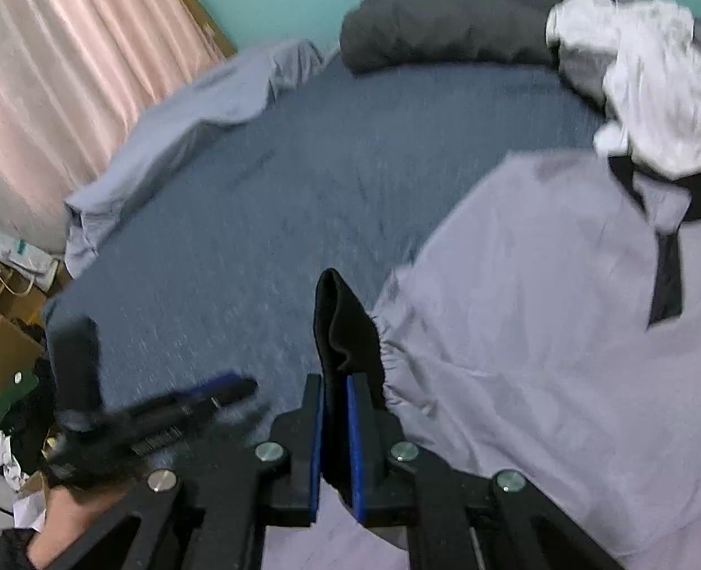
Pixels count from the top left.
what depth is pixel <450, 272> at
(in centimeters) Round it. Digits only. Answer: 30
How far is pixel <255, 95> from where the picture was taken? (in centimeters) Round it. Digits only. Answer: 99
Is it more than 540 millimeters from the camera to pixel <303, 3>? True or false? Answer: True
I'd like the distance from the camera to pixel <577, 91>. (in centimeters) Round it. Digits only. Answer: 48
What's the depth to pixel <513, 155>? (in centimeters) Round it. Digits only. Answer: 38
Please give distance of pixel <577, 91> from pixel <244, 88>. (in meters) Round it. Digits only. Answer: 1.01
